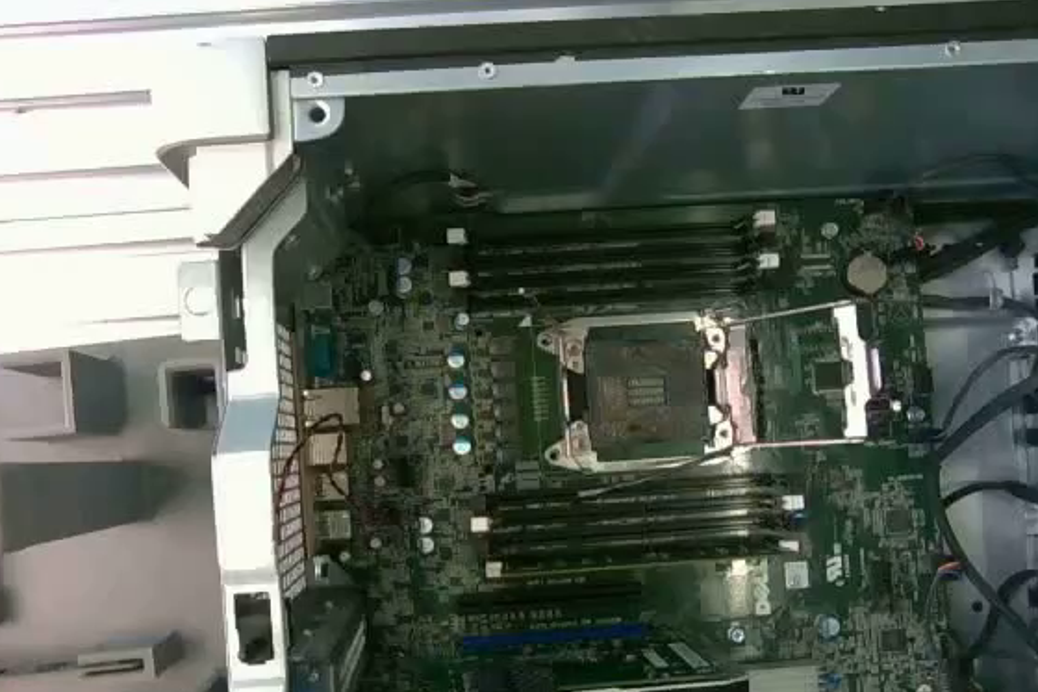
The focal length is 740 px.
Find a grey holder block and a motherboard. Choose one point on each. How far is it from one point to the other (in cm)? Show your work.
Grey holder block: pixel (89, 383), depth ~ 34.2 cm
Motherboard: pixel (614, 453), depth ~ 36.0 cm
Offset across the image ~ 25.1 cm
Depth offset = 36.0 - 34.2 = 1.8 cm
Distance = sqrt(offset across the image**2 + depth offset**2) = sqrt(25.1**2 + 1.8**2) = 25.2 cm
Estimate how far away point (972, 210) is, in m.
0.384
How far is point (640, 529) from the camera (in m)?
0.358
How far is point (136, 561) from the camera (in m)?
0.363
